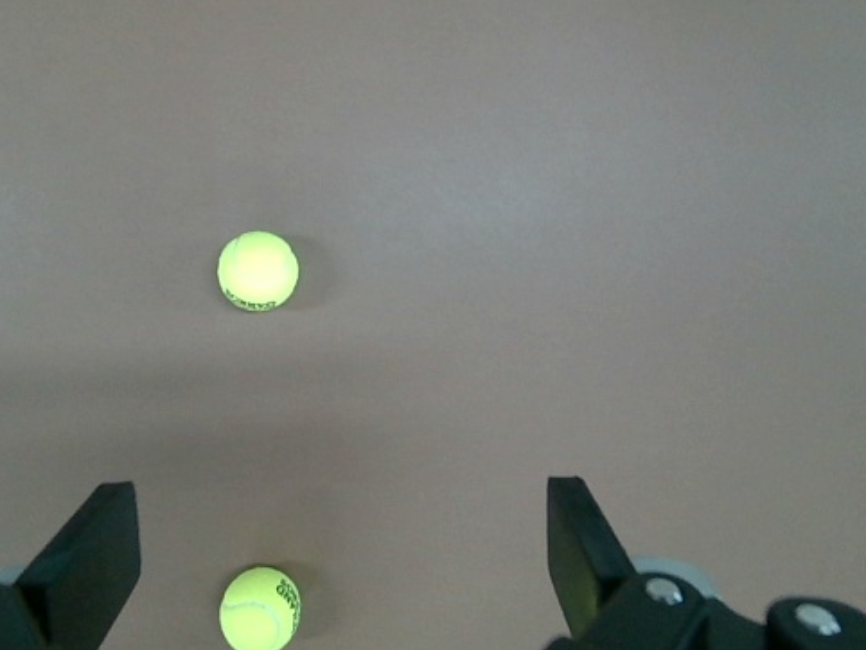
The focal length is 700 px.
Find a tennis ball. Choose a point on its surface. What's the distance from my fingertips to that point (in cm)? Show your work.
Where the fingertips would meet: at (342, 491), depth ≈ 16.4 cm
Tennis ball: at (263, 598), depth ≈ 56.2 cm
Forward = object depth - fingertip depth = 56.2 - 16.4 = 39.8 cm
Right of the fingertips ≈ -9.1 cm
Down from the fingertips ≈ 23.4 cm
Straight-line distance = √(forward² + right² + down²) = √(39.8² + (-9.1)² + 23.4²) = 47.1 cm
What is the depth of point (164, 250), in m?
0.626
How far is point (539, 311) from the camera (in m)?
0.630
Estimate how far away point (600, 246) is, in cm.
63.2
